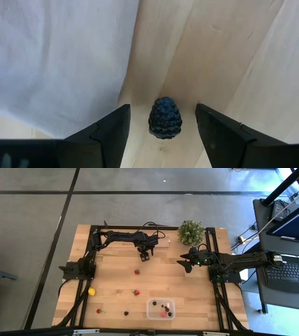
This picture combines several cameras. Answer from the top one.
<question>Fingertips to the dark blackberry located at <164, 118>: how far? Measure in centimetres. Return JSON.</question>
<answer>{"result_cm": 1.4}</answer>
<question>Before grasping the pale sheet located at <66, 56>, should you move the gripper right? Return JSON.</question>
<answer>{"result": false}</answer>
